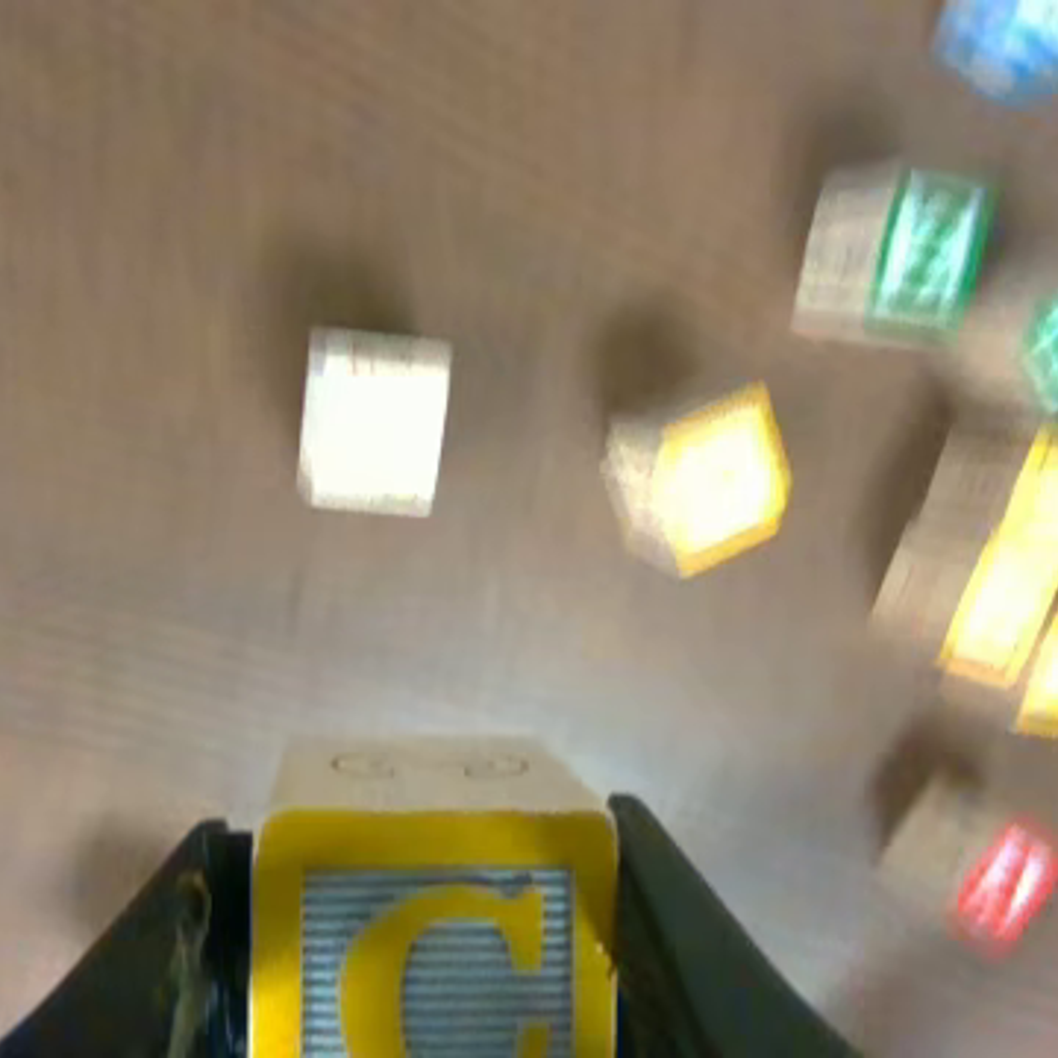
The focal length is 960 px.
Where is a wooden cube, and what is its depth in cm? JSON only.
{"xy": [900, 218], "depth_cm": 24.4}
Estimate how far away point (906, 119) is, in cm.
27.3
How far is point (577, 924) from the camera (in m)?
0.078
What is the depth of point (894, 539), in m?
0.299
